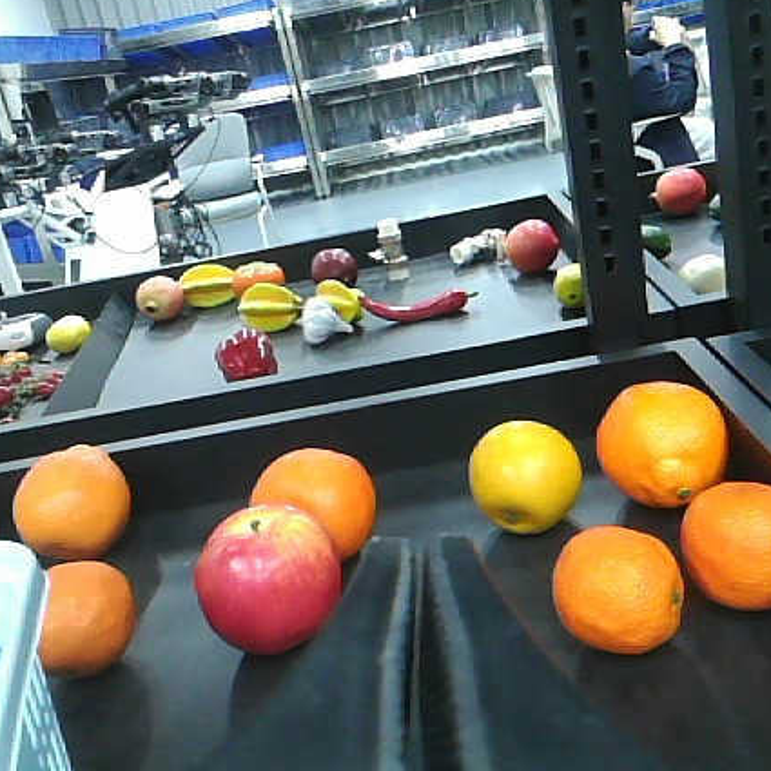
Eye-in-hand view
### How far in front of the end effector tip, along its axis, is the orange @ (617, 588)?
13.2 in

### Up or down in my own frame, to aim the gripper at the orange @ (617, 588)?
down

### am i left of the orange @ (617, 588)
yes

